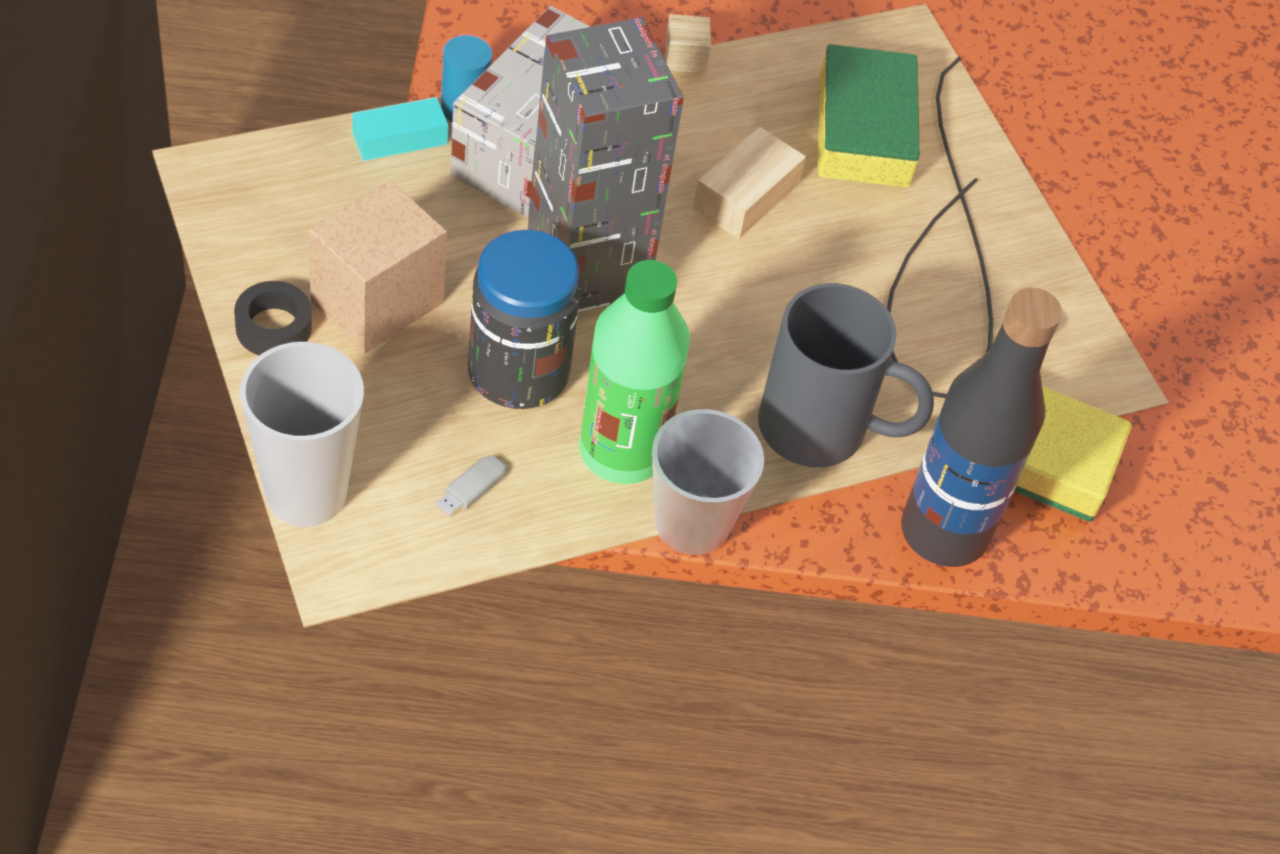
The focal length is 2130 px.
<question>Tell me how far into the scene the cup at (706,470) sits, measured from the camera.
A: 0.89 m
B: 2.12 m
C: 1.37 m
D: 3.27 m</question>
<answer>C</answer>
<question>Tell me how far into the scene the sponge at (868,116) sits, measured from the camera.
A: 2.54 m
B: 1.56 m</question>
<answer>B</answer>
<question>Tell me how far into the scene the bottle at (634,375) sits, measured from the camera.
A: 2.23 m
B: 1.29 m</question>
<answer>B</answer>
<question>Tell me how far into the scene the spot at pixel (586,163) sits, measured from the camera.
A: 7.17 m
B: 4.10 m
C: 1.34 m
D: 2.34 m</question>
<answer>C</answer>
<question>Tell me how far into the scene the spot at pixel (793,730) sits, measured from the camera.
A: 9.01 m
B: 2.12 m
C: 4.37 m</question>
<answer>B</answer>
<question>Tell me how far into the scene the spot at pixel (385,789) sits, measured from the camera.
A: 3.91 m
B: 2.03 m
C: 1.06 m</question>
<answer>B</answer>
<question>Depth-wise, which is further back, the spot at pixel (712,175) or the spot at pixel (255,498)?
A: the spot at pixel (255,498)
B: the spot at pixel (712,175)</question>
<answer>A</answer>
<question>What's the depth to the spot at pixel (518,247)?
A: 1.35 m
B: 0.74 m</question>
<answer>A</answer>
